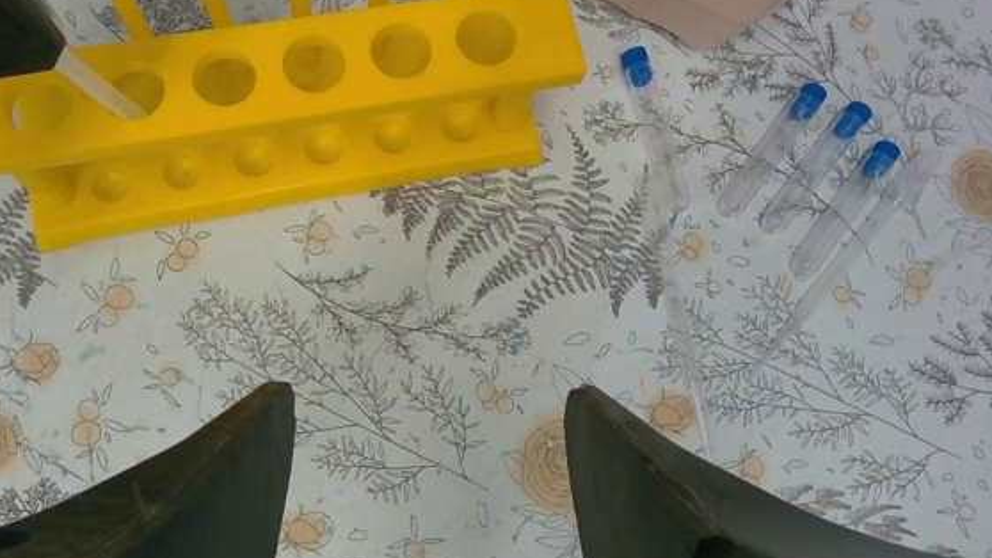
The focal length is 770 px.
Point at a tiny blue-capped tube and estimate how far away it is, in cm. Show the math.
Position in the image: (788, 123)
Endpoints: (723, 213), (819, 85)
Apparent size = √((819 - 723)² + (213 - 85)²) = 160 px
Actual size ≈ 8.2 cm
Distance from the camera = focal length · actual size / apparent size = 770 · 8.2 / 160 = 39.5 cm
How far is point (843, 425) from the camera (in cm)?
36.2
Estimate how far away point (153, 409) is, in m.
0.336
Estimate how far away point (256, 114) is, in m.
0.269
